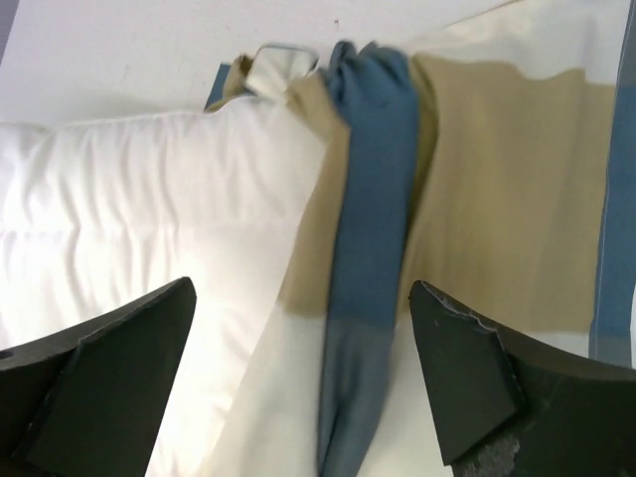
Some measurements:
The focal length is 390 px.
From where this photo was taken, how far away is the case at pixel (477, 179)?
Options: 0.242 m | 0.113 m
0.242 m

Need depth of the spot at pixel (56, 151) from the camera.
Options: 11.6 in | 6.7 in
11.6 in

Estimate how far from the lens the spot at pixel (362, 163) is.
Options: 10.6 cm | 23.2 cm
23.2 cm

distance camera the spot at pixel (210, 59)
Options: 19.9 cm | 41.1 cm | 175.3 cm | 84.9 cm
41.1 cm

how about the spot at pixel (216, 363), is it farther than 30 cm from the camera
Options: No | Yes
No

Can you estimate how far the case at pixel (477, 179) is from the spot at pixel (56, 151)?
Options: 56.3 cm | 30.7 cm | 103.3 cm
30.7 cm

